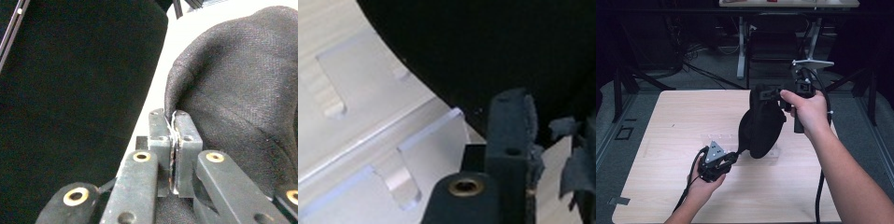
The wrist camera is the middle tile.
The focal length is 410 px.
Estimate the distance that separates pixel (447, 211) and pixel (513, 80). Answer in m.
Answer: About 0.081 m
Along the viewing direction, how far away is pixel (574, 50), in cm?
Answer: About 11.5 cm
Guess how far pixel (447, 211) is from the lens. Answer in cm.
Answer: About 6.7 cm
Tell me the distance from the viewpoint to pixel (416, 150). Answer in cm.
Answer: About 15.7 cm
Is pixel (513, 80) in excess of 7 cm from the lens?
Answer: Yes
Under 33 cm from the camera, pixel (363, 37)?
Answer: Yes
